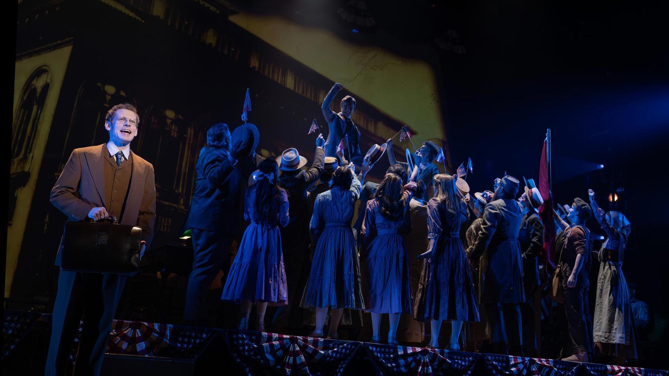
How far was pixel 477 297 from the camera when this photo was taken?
6.25 m

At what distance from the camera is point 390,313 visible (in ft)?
16.2

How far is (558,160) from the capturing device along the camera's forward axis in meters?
10.3

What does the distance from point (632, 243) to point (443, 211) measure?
23.3 ft

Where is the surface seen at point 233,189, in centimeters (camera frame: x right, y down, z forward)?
(-102, 2, 513)

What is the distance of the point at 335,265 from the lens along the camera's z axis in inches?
193

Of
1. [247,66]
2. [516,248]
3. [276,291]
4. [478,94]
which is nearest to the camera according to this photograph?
[276,291]

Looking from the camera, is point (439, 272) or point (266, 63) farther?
point (266, 63)

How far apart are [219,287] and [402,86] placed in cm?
549

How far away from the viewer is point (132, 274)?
3363 millimetres

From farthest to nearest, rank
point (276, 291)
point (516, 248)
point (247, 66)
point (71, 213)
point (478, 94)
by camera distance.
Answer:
point (478, 94)
point (247, 66)
point (516, 248)
point (276, 291)
point (71, 213)

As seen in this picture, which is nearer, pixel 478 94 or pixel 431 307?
pixel 431 307

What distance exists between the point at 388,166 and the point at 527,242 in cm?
345

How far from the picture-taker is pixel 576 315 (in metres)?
5.98

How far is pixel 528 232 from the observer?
262 inches

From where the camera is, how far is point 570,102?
1012cm

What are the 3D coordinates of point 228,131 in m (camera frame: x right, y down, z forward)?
(-1.10, -0.58, 5.25)

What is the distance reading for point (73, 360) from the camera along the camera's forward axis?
11.0ft

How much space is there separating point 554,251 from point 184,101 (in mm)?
5533

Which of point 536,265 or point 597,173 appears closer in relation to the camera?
point 536,265

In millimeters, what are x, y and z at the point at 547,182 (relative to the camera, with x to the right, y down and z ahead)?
(3079, -73, 7297)

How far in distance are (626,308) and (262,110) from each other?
574 cm

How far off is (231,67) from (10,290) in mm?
4061
